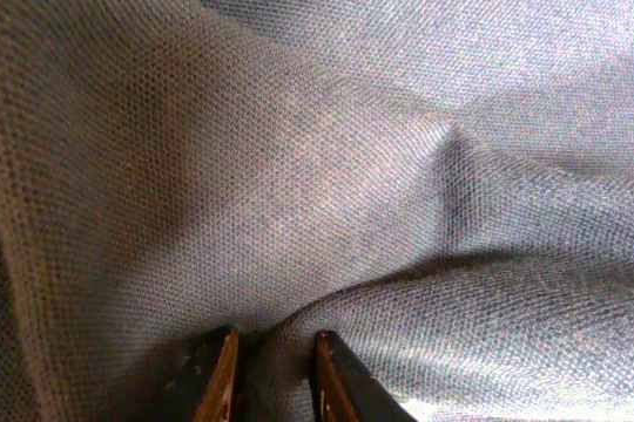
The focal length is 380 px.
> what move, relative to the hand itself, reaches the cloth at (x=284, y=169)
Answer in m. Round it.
0.00 m to the right, 0.05 m up and 0.00 m forward.
